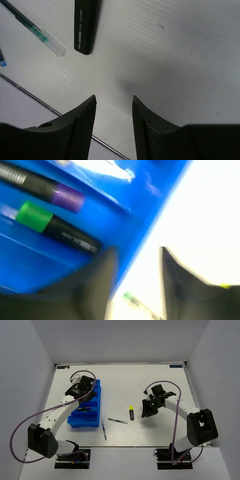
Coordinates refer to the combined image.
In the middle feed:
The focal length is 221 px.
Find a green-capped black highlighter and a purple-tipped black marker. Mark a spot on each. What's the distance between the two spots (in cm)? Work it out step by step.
Green-capped black highlighter: at (54, 226), depth: about 26.0 cm
Purple-tipped black marker: at (34, 184), depth: about 24.4 cm
Difference in the image plane: about 5.0 cm
Depth difference = 26.0 - 24.4 = 1.6 cm
Total distance = sqrt(difference in the image plane^2 + depth difference^2) = sqrt(5.0^2 + 1.6^2) = 5.2 cm
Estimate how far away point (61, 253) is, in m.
0.29
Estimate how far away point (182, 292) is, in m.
0.09
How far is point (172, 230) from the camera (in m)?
0.34
